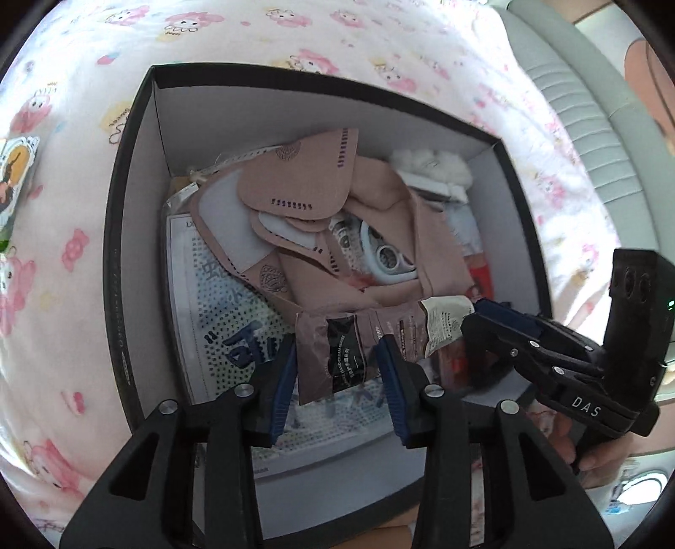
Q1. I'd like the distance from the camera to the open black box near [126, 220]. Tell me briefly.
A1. Roughly 8.0 cm.

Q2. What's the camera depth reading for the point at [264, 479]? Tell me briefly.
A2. The point at [264, 479] sits about 11.9 cm away.

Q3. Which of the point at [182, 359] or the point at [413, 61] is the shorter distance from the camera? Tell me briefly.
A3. The point at [182, 359] is the nearer one.

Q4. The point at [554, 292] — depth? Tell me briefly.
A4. 30.2 cm, roughly.

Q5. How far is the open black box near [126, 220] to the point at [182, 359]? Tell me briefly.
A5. Estimated: 8.3 cm.

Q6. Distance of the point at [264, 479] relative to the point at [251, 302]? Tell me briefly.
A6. Just about 11.3 cm.

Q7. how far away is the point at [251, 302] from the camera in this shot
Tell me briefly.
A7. Somewhere near 14.6 cm.

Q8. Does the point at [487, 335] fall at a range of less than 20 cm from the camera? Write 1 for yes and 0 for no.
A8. 1

